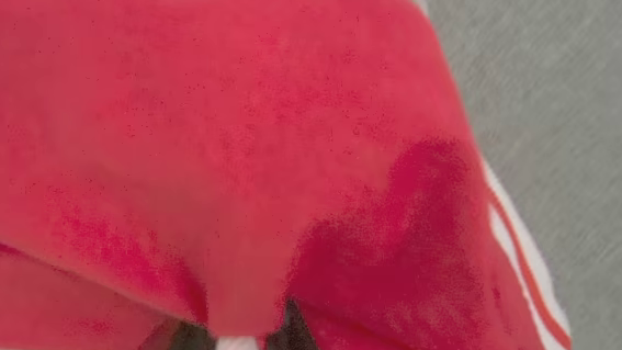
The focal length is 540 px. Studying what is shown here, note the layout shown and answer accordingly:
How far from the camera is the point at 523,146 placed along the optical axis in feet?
0.65

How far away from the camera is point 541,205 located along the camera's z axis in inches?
7.66

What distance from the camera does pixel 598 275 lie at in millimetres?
196

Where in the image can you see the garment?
[124, 130]

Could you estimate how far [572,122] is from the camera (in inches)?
8.11

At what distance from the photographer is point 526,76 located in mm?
205

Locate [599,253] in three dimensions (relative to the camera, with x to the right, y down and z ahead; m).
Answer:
(0.101, 0.028, 0.198)

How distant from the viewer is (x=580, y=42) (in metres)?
0.22

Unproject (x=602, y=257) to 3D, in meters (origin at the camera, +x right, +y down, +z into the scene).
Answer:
(0.102, 0.029, 0.198)

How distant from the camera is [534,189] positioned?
195mm

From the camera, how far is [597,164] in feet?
0.67
